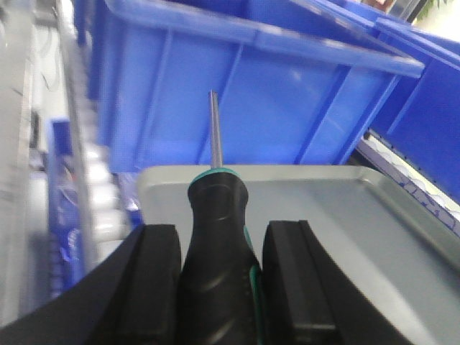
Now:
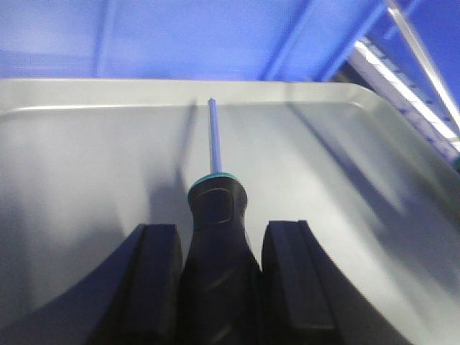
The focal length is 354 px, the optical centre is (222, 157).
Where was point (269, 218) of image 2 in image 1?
hidden
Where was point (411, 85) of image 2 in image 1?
[417, 168]
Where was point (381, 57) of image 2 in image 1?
[390, 147]
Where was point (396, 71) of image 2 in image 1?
[404, 157]
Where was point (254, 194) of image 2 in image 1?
hidden
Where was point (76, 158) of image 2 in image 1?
hidden
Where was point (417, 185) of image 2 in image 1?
[415, 236]
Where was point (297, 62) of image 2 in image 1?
[318, 152]
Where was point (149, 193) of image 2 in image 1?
hidden
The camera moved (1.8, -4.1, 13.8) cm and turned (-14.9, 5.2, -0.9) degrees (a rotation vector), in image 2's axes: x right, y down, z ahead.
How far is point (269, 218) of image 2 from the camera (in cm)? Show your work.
In image 1: hidden, so can't triangulate
Estimated depth ~ 22.5 cm
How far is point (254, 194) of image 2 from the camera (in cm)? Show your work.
In image 1: hidden, so can't triangulate
Estimated depth ~ 23.4 cm
